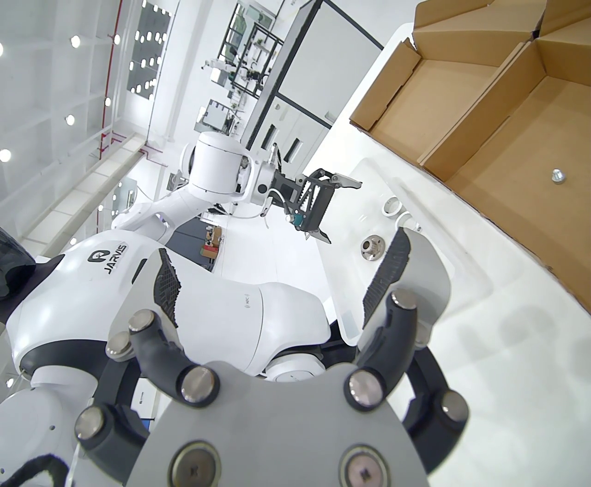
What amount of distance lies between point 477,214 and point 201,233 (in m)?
5.086

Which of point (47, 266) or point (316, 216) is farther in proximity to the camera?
point (47, 266)

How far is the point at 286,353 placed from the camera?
50.6cm

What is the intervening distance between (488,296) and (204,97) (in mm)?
6289

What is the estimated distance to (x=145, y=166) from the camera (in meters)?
5.648

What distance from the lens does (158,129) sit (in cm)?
542.5

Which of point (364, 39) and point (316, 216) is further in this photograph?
point (364, 39)

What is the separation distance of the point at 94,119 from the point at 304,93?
6.143m

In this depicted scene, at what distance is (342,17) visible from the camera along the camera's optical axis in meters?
0.778

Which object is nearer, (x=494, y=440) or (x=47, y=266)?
(x=494, y=440)

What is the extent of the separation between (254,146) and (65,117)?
5.416 m

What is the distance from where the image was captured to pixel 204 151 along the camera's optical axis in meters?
0.330

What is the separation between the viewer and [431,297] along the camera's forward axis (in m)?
0.074

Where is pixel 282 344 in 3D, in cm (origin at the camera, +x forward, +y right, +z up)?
(49.0, -0.1, -24.2)

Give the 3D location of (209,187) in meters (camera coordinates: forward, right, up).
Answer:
(0.350, -0.116, 0.076)

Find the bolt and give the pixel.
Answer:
[558,176]

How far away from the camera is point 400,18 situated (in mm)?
1797

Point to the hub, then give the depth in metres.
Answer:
[374, 246], 0.446 metres

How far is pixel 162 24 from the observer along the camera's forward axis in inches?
167.10
